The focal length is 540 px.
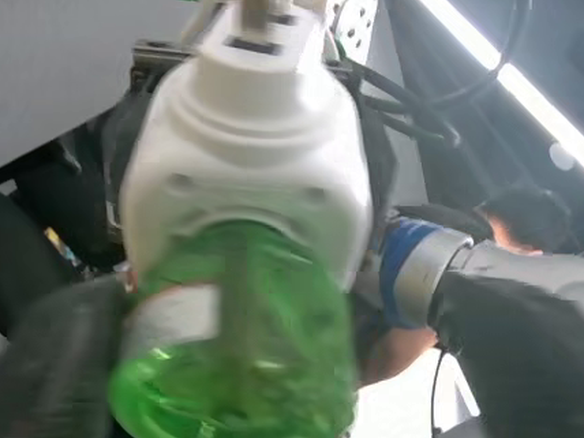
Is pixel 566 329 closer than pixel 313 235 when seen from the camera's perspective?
Yes

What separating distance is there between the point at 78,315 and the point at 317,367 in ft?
0.126

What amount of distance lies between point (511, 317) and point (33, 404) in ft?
0.221

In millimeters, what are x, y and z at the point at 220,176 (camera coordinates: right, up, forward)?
(-13, 7, 95)

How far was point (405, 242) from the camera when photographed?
34.2 cm

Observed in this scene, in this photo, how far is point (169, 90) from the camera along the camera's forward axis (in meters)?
0.101

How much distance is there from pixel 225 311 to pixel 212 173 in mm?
25

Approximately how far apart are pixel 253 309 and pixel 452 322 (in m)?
0.036

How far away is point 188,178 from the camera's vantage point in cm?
9.4

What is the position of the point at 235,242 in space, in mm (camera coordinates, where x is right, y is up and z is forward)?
(-10, -4, 95)

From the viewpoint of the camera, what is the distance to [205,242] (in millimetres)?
97

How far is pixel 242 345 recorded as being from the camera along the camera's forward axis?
0.265 ft

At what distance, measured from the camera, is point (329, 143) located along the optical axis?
0.325 ft

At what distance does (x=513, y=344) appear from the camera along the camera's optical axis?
8.1 cm

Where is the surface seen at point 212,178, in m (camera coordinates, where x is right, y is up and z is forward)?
(-0.014, 0.007, 0.094)

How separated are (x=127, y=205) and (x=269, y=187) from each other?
0.091 ft

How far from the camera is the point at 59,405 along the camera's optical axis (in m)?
0.063

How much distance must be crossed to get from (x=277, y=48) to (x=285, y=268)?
1.50 inches

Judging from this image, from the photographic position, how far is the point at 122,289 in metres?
0.090
